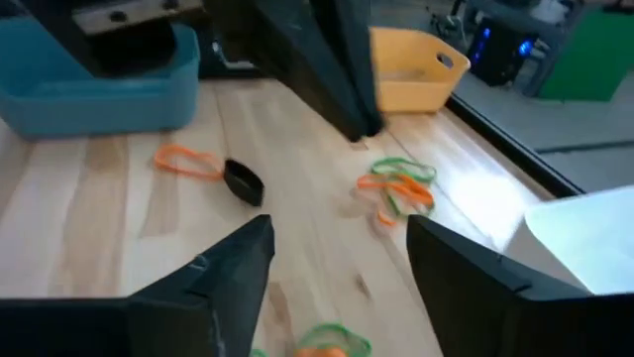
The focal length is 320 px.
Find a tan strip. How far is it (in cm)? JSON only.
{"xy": [86, 274], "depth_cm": 22.9}
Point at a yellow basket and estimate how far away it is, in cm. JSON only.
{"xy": [421, 67], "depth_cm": 53.9}
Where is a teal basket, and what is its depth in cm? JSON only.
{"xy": [57, 102], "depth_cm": 30.4}
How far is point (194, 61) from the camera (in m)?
0.34
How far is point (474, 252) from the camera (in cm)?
7.7
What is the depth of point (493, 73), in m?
2.91
